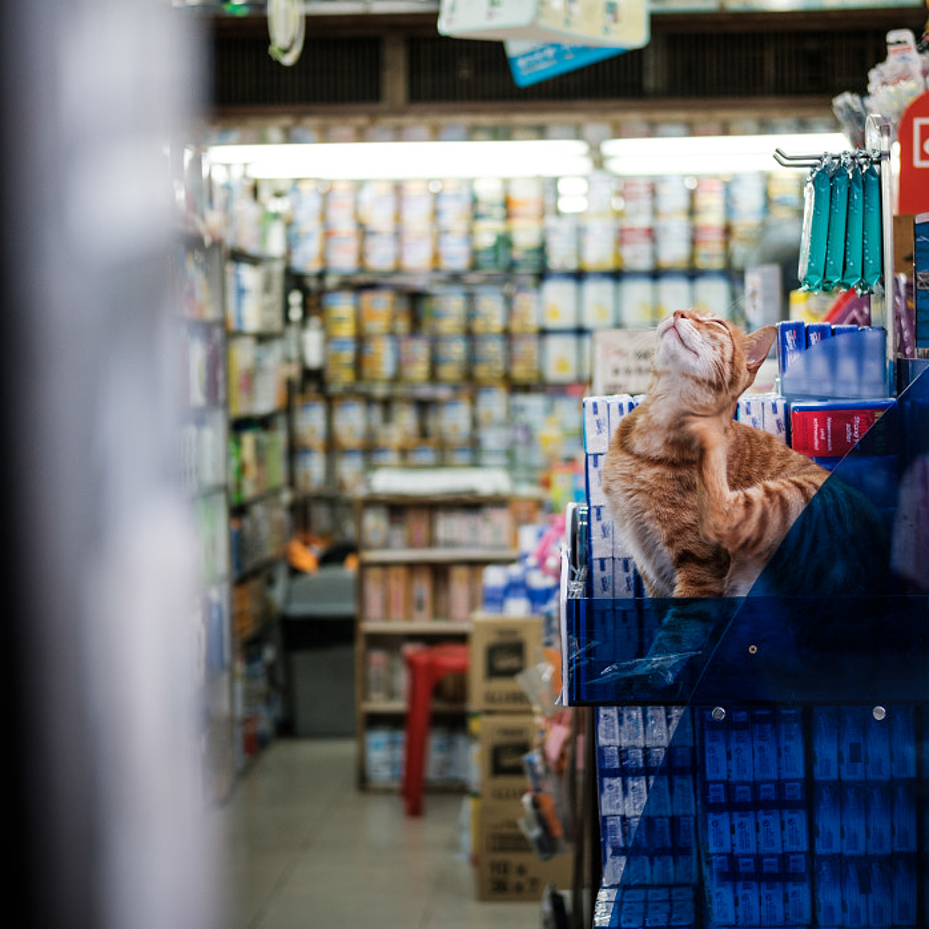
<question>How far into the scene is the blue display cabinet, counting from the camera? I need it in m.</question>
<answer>Its depth is about 2.26 m.</answer>
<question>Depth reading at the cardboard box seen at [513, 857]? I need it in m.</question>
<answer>About 4.19 m.</answer>
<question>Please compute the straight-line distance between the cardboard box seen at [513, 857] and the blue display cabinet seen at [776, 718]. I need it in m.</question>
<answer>Looks like 2.03 m.</answer>
